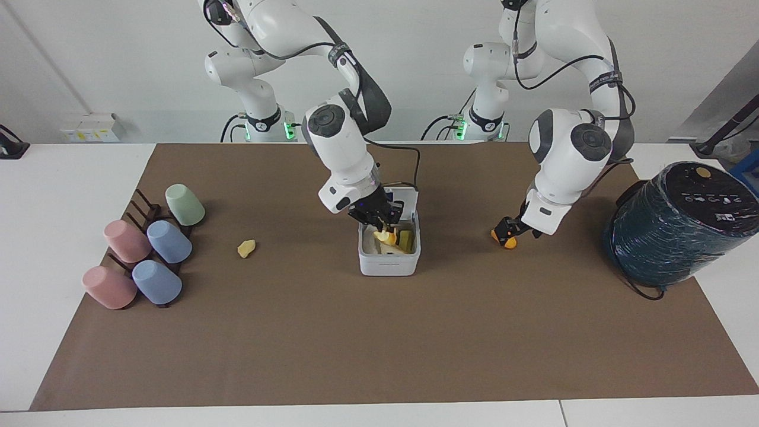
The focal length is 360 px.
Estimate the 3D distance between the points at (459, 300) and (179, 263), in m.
0.729
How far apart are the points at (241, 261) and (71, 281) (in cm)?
41.7
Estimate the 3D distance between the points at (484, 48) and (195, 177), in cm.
97.8
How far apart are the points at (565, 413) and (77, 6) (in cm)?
210.9
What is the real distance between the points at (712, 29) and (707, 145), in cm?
76.4
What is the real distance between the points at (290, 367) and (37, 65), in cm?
182.6
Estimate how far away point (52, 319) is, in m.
0.867
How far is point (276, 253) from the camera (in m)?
0.990
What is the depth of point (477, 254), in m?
1.000
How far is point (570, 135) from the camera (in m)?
0.602
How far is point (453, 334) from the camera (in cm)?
86.9
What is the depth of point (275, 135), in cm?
133.3
